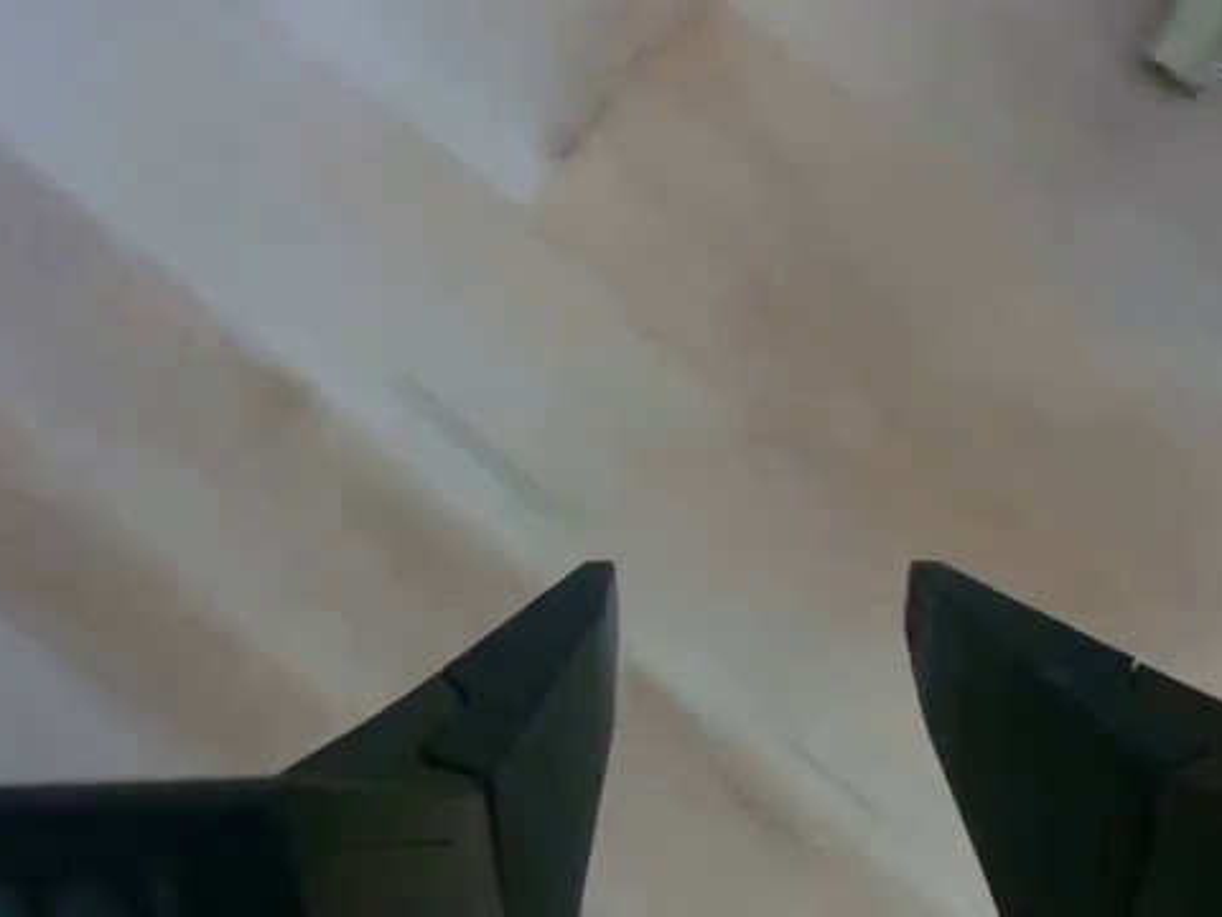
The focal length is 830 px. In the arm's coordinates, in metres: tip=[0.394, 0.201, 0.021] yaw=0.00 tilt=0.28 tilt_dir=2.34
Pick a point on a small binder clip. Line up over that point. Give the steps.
Small binder clip: pixel (1200, 36)
Where the gripper would land: (798, 548)
Gap right in the image ≈ 0.054 m
Gap up in the image ≈ 0.075 m
Image right, in the arm's axes = (cos(yaw), sin(yaw)) = (cos(0.00), sin(0.00)) = (1.000, 0.000)
Image up, in the arm's axes = (-sin(yaw), cos(yaw)) = (0.000, 1.000)
Move = gap right × image right + gap up × image up = 0.054 × (1.000, 0.000) + 0.075 × (0.000, 1.000) = (0.054, 0.075) m
Target = tip + move = (0.394, 0.201) + (0.054, 0.075) = (0.448, 0.276) m
Distance to move = √(0.054² + 0.075²) = 0.092 m
Lined up before moving (within 0.02 m)? 0.092 ≥ 0.02, so no
